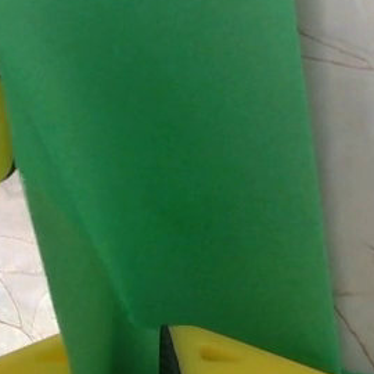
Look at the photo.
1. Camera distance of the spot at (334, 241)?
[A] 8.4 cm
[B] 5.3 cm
[A] 8.4 cm
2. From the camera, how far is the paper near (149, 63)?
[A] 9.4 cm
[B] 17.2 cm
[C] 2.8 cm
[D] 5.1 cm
[A] 9.4 cm
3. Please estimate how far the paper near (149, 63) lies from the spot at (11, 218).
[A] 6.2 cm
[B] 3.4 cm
[A] 6.2 cm
